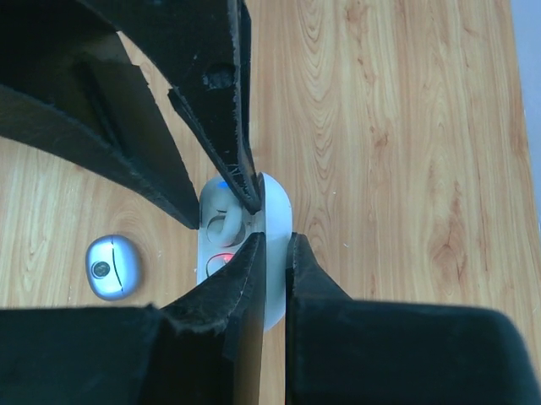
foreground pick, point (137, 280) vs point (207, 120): point (207, 120)
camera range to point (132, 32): 0.063 m
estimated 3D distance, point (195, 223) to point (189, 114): 0.064 m
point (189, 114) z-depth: 0.095 m
